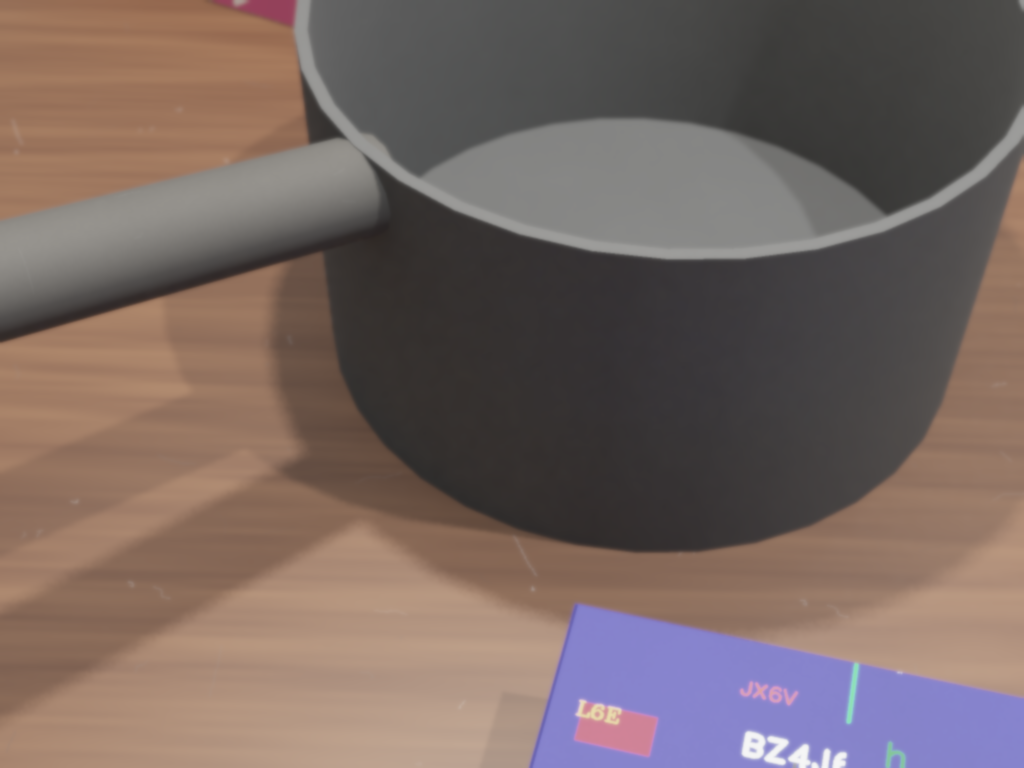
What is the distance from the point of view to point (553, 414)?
0.369m

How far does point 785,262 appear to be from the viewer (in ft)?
1.089

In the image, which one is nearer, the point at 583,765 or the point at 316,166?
the point at 583,765

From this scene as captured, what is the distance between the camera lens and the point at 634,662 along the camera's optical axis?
334 millimetres

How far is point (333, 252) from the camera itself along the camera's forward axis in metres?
0.397

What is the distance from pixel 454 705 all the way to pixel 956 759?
0.356ft

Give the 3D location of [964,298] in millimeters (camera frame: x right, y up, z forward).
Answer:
(103, 19, 385)

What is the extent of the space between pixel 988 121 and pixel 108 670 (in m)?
0.244

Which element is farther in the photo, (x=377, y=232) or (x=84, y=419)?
(x=84, y=419)

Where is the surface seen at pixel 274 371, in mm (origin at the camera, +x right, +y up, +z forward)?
(-61, 3, 439)

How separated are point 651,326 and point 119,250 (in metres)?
0.106

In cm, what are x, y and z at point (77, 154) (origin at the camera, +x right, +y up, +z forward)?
(-12.8, 6.8, 50.0)

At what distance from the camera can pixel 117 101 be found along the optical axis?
1.698ft

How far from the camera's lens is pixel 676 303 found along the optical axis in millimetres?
338

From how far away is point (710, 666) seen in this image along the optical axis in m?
0.333

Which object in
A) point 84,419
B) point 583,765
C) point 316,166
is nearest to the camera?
point 583,765

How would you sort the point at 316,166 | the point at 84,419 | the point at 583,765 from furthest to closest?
1. the point at 84,419
2. the point at 316,166
3. the point at 583,765

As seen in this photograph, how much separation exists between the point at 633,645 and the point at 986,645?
0.310 ft

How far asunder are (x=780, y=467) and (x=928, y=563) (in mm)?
47

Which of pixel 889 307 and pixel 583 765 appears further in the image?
pixel 889 307

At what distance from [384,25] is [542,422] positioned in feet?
0.425

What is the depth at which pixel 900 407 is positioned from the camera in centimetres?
39.2

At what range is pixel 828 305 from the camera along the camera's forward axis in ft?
1.133
